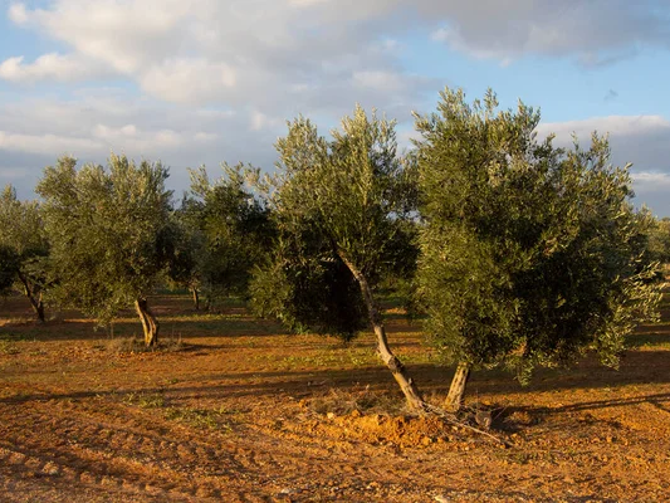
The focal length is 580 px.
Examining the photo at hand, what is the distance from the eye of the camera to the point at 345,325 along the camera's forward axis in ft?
52.0

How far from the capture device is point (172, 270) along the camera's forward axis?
2368 centimetres

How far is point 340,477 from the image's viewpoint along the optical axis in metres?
10.5

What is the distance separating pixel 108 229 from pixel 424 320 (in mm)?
13858

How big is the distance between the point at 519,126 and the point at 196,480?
9385 millimetres

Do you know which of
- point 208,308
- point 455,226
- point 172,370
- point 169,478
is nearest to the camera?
point 169,478

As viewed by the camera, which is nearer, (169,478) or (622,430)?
(169,478)

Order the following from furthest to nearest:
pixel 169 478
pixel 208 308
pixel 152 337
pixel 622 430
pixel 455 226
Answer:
1. pixel 208 308
2. pixel 152 337
3. pixel 622 430
4. pixel 455 226
5. pixel 169 478

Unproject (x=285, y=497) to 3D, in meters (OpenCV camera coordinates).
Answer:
(-0.79, 3.97, 9.30)

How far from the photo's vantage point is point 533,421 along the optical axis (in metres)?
14.8

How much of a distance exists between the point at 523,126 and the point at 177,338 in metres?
22.6

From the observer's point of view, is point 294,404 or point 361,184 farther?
point 294,404

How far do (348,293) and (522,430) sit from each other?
5.46 m

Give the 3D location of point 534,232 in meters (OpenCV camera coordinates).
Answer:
(4.14, -0.40, 11.94)

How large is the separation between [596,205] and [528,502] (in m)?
6.23

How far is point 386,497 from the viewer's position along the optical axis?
953 cm

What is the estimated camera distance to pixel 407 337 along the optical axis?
106ft

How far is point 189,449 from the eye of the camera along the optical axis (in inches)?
466

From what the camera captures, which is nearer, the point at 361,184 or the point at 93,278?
the point at 361,184

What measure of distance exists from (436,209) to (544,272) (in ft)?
8.43

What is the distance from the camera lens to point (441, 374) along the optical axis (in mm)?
21303

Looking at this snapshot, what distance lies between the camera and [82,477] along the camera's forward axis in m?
9.95

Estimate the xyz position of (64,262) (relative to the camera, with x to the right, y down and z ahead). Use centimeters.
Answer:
(-1088, 43, 2311)
